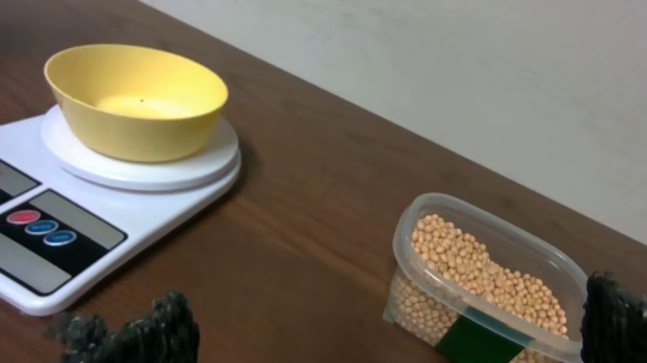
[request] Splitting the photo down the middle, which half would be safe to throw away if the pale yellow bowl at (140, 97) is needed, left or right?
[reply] right
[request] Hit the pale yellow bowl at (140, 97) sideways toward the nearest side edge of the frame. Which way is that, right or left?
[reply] left
